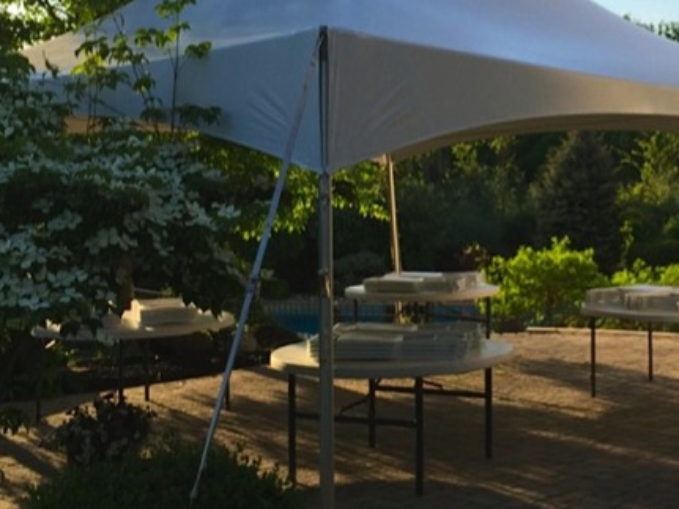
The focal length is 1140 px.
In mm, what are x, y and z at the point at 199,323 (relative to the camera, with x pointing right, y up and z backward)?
(-899, -441, -7366)

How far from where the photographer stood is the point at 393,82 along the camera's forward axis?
5.03 metres

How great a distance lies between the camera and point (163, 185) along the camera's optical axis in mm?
4688

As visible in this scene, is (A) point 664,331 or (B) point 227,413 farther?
(A) point 664,331

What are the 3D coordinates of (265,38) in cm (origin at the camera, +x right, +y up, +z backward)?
(-35, 101, -528)

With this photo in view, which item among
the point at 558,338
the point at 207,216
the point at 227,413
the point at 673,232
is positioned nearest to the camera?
the point at 207,216

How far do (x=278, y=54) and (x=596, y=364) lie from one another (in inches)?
247

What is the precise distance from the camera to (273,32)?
18.7 feet

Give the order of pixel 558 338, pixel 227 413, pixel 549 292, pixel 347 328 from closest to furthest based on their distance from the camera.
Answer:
pixel 347 328 < pixel 227 413 < pixel 558 338 < pixel 549 292

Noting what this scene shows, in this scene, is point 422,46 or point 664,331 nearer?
point 422,46

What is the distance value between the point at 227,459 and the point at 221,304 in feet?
2.79

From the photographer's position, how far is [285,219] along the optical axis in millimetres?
10043

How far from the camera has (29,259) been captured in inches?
163

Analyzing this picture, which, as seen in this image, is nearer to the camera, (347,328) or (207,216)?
(207,216)

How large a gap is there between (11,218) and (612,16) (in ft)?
14.6

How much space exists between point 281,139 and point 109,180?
0.94m

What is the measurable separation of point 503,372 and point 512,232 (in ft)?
54.5

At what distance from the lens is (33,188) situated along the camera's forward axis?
4.63 meters

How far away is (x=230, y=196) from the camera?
5.56 meters

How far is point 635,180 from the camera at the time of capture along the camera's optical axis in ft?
123

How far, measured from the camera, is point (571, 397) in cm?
894

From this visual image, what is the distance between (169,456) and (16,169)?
49.7 inches

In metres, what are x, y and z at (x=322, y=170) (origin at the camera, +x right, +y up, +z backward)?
(-0.07, 0.35, -4.78)
